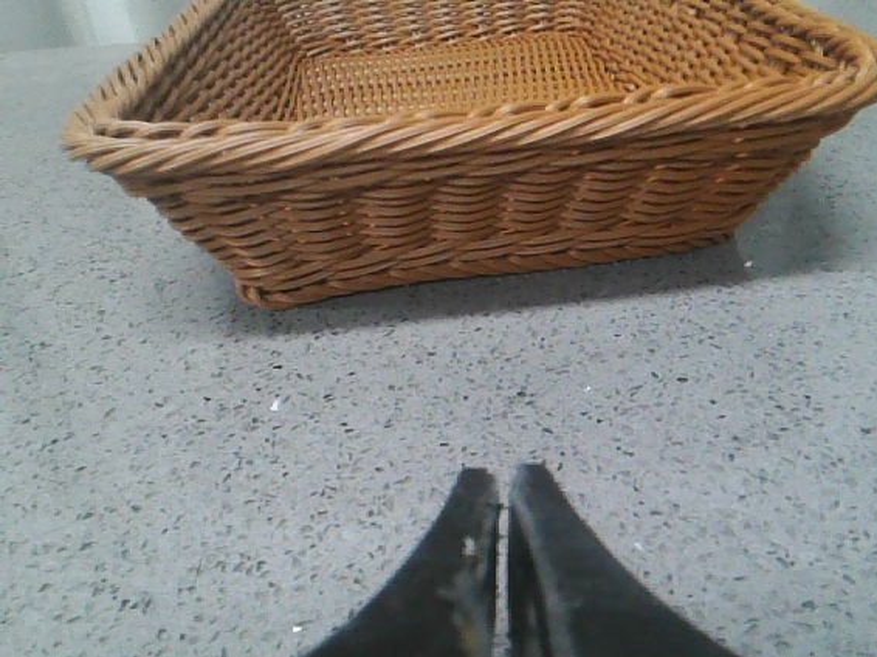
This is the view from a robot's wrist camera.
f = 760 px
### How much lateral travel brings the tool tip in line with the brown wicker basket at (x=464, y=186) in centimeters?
left: 0.7 cm

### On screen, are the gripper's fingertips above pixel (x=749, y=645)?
yes

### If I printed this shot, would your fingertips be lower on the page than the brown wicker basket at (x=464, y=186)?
yes

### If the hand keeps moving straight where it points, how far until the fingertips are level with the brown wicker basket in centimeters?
approx. 12.1 cm

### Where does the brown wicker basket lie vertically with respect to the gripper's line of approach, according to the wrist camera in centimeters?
up: 3.7 cm

